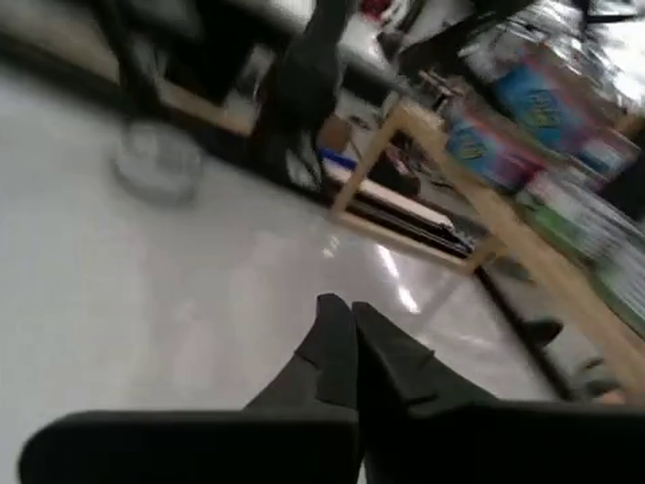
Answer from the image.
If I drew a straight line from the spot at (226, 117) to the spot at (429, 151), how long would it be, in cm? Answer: Roughly 32.7cm.
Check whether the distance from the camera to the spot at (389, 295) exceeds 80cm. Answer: No.
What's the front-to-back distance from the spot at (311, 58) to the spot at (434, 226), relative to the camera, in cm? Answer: Roughly 19.1cm.
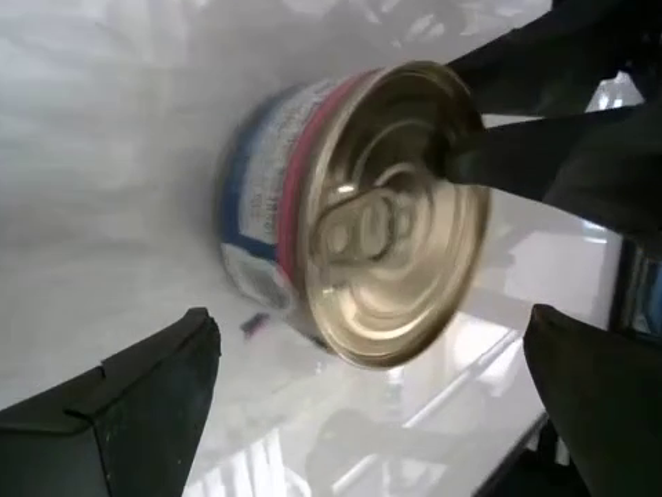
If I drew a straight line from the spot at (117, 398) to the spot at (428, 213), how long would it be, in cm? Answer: Roughly 11.6cm.
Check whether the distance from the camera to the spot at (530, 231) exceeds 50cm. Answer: No.
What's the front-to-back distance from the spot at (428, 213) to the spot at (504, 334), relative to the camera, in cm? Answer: Roughly 18.0cm.
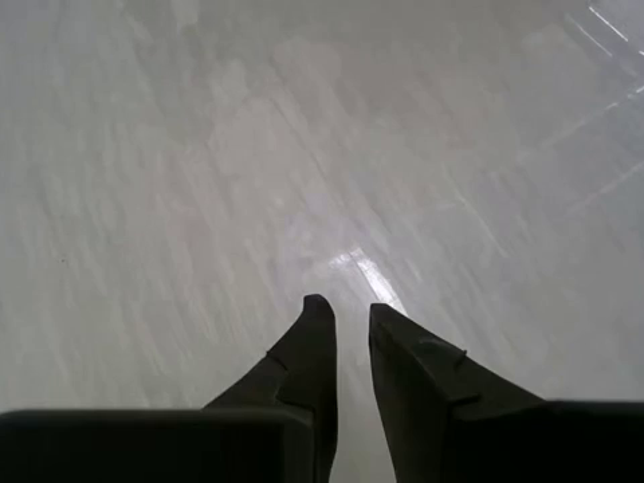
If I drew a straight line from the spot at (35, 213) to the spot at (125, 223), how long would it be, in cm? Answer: Roughly 3.8cm.
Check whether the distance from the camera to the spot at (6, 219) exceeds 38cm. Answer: No.
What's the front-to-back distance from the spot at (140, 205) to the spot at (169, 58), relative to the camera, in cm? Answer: Roughly 2.8cm.
